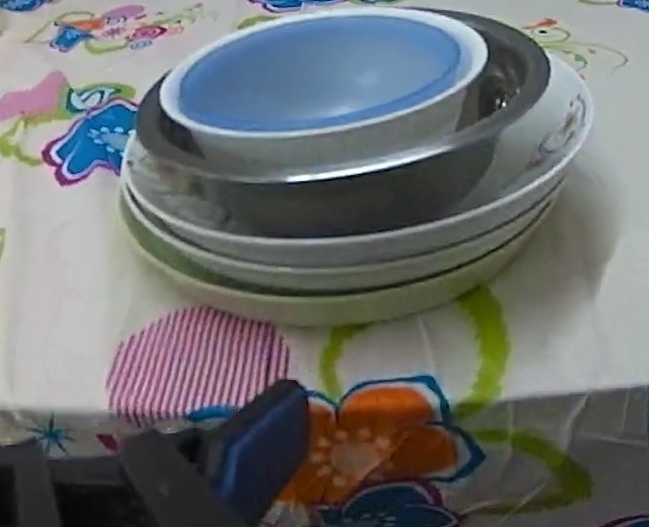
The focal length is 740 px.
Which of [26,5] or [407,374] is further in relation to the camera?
[26,5]

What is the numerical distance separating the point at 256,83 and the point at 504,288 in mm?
123

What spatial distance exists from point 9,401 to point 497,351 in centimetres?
16.4

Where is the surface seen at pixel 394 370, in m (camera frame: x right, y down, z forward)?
(0.021, 0.033, 0.230)

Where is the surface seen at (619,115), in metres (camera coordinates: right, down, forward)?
(0.148, -0.075, 0.350)

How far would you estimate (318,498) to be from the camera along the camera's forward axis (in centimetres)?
24.6

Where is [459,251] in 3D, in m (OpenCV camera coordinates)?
(0.041, -0.004, 0.225)

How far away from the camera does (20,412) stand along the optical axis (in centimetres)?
23.1

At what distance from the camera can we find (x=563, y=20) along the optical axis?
18.28 inches

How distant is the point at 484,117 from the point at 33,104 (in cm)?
30.4

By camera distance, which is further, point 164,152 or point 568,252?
point 568,252

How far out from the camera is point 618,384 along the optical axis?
8.38 inches

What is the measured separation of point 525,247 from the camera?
0.891 feet

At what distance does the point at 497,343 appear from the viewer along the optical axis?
233mm

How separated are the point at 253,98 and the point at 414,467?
0.15 meters

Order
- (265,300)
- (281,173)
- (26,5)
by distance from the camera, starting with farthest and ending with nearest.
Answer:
(26,5)
(265,300)
(281,173)

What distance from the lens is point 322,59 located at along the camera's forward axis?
29.1 centimetres

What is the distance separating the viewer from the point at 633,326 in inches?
9.10

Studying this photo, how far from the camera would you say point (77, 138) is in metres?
0.38

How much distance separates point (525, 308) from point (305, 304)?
74 mm

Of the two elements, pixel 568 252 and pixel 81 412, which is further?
pixel 568 252

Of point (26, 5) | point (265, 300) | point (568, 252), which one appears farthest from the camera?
point (26, 5)

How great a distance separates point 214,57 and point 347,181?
0.11 metres
